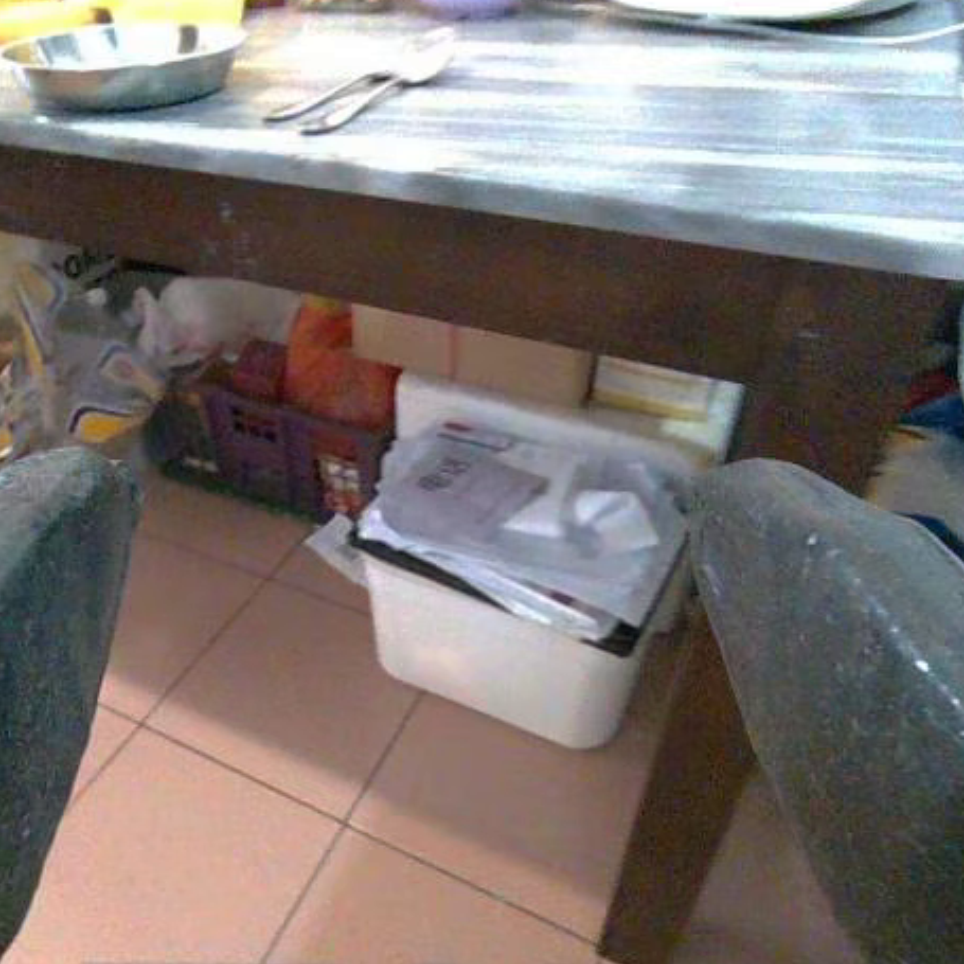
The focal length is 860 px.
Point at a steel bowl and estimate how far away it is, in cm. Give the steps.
Position in the image: (75, 68)
Edges: (9, 66), (229, 66)
Apparent size = 229 − 9 = 220 px
Physical size ≈ 12.9 cm
Distance = focal length × physical size / apparent size = 860 × 12.9 / 220 = 50.4 cm
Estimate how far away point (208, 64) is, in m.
0.522
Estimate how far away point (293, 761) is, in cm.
96.2
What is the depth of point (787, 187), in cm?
37.0
